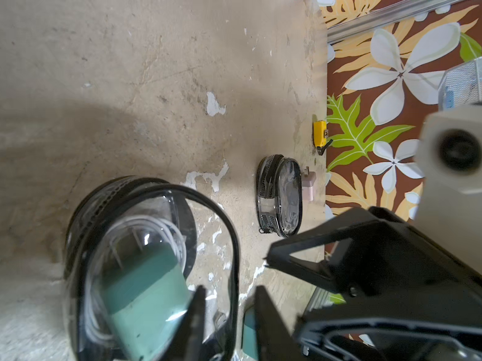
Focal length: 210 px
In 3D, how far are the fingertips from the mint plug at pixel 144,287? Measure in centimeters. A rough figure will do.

5

